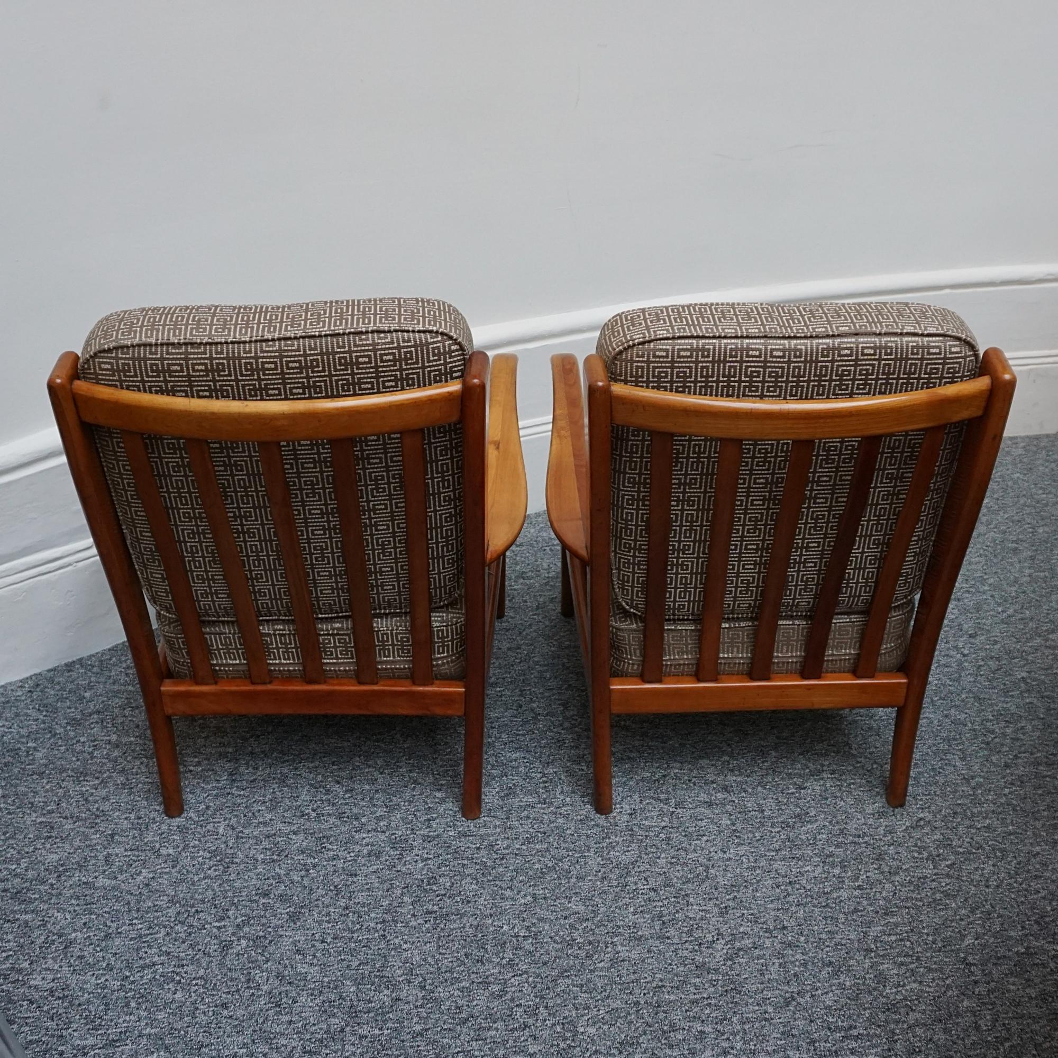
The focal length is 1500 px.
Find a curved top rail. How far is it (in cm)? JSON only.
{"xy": [270, 413], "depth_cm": 201.9}
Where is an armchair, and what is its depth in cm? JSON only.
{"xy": [297, 505], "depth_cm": 216.5}
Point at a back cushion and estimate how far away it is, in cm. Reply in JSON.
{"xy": [289, 373], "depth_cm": 203.1}
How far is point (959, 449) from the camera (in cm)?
213.4
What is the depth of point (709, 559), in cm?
220.9
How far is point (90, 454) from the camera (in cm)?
210.9
